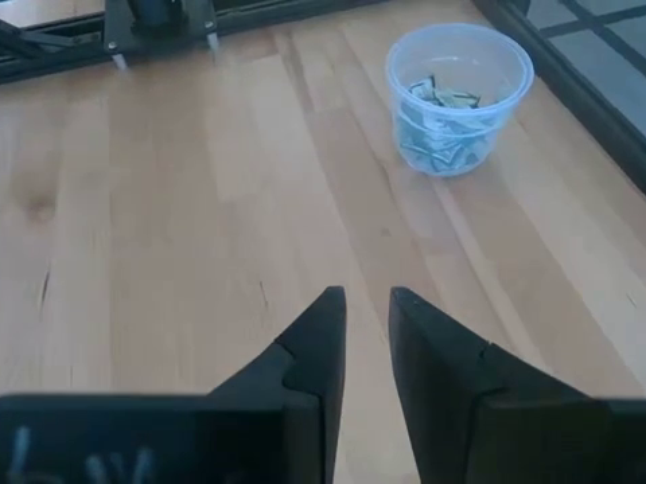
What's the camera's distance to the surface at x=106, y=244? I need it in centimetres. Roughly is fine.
36 cm.

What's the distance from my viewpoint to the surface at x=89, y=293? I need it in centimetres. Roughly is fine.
33 cm.

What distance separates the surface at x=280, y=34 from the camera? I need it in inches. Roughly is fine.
20 in.

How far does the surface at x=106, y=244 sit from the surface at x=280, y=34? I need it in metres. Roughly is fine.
0.31 m.

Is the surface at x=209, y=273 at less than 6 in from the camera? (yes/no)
No.

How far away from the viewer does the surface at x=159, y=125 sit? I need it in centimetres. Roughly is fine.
43 cm.

